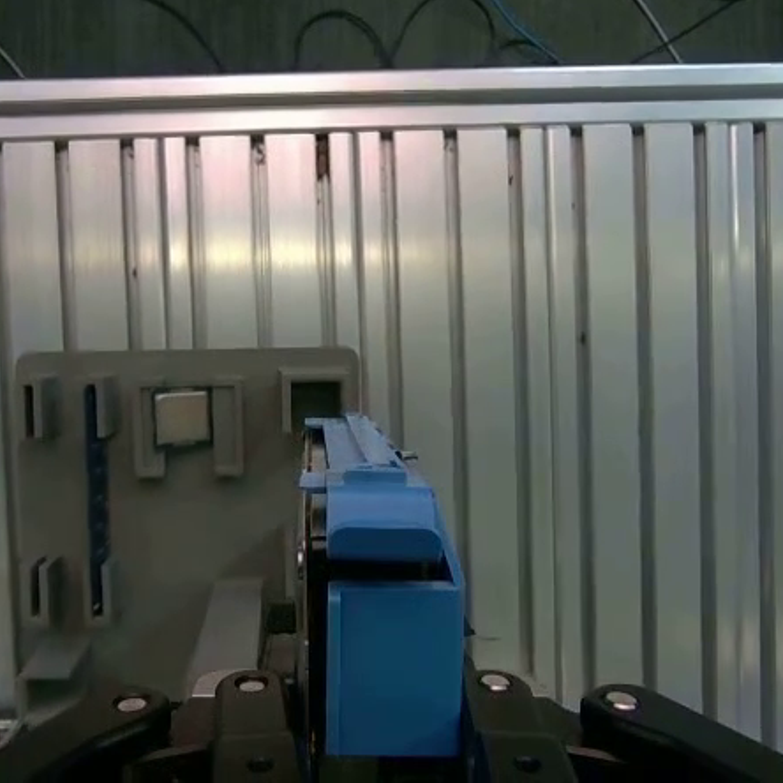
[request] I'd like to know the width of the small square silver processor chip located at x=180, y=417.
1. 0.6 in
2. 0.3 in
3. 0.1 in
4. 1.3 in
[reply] 4
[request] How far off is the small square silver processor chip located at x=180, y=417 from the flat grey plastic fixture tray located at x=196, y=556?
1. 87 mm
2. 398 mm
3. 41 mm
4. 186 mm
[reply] 1
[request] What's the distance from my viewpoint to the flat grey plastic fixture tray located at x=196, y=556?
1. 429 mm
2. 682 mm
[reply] 1
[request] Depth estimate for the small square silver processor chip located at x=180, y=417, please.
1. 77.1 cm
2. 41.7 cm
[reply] 2
